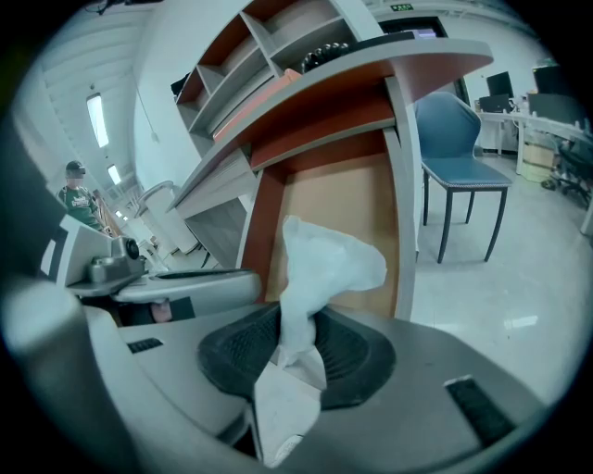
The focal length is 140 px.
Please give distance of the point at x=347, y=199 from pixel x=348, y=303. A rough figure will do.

Estimated: 13 cm.

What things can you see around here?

I can see a desk with shelves, a chair, a crumpled pale item in the gripper, a person in a cap, and some monitors in the background.

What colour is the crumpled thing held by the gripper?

It is white, with a slightly bluish tint.

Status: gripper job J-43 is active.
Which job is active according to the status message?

The active job is J-43.

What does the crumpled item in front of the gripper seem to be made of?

Thin plastic, paper or cloth

